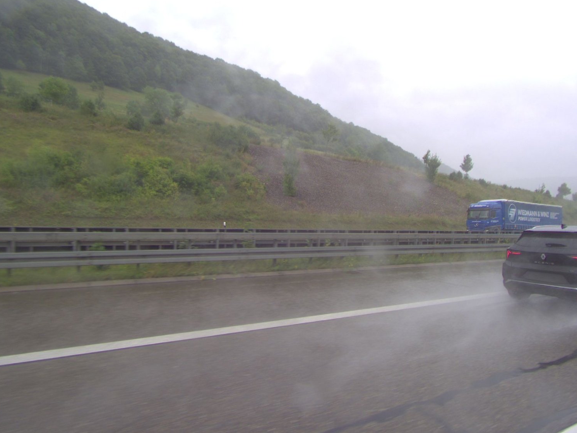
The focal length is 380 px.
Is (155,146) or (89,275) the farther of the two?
(155,146)

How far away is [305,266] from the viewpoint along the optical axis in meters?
11.8

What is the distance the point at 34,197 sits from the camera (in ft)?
92.7

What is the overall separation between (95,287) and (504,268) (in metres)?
8.42

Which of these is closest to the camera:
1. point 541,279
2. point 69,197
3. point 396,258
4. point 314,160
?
point 541,279

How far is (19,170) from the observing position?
99.3 feet

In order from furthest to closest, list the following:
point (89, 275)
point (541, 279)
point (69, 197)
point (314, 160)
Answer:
point (314, 160) > point (69, 197) > point (89, 275) > point (541, 279)

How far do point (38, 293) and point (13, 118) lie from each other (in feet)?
137

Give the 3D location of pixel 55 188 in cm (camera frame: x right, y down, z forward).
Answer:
(-1869, -214, 3036)

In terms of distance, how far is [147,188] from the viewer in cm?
3413

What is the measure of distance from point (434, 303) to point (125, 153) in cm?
3775

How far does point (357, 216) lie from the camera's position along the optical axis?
144 feet

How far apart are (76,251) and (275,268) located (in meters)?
5.20

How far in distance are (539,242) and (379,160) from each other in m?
72.0

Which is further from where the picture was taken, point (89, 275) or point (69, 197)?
point (69, 197)

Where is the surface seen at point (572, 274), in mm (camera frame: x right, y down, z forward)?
(4329, 845, 5866)

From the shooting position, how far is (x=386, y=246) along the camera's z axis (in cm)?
1375

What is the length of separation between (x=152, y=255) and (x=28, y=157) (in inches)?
1136

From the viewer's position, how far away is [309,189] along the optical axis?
4833cm

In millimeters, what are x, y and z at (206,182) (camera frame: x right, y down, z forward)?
(-8268, -3292, 38017)

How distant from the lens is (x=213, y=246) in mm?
12492

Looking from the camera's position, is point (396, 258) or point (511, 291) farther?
point (396, 258)

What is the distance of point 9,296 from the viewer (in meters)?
7.90
